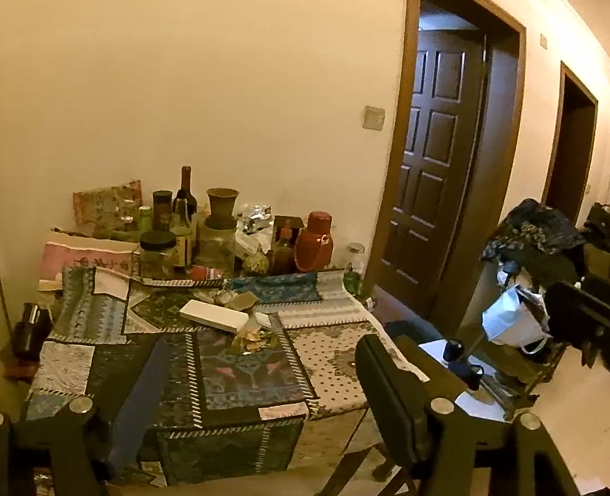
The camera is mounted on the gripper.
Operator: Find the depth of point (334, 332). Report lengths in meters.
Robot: 0.723 meters
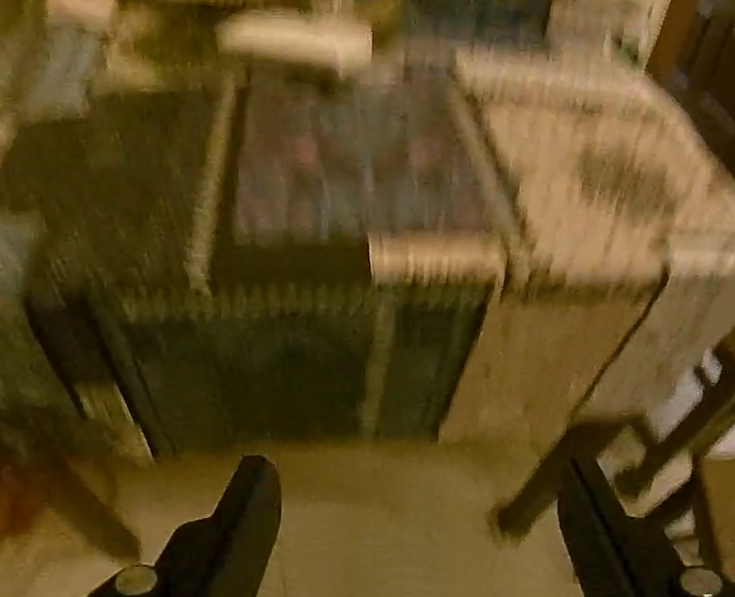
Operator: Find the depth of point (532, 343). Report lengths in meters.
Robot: 0.406 meters
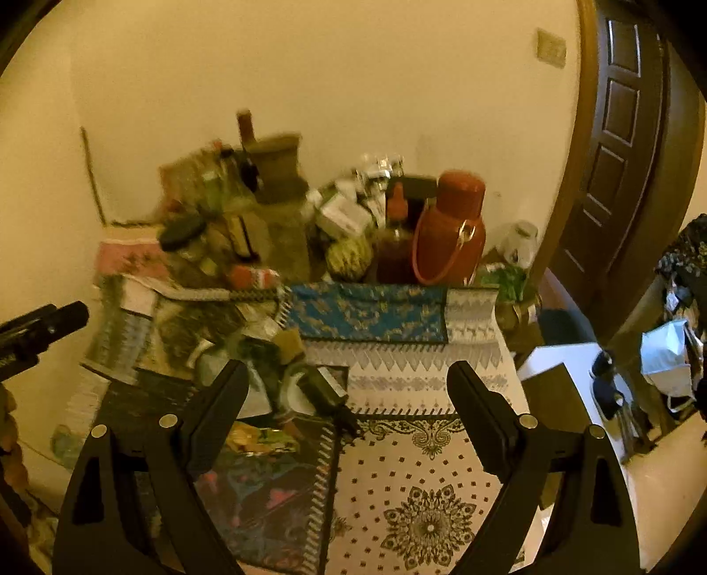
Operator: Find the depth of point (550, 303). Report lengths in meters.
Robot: 1.262 meters
